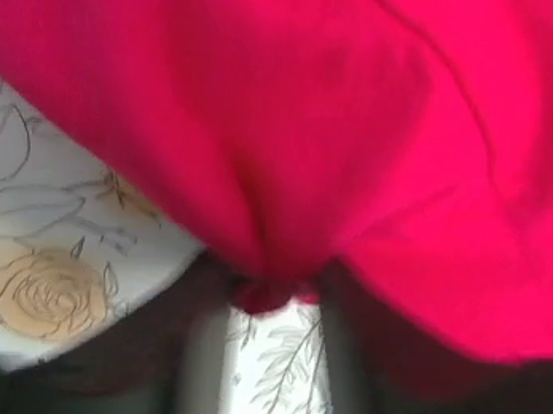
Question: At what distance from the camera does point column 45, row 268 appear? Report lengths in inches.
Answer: 5.7 in

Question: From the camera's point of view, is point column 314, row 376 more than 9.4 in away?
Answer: nope

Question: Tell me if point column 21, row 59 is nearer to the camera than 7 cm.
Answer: nope

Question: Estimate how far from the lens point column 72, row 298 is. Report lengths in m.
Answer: 0.150 m

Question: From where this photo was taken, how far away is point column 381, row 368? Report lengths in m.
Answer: 0.074 m

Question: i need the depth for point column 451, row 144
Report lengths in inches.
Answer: 5.5 in

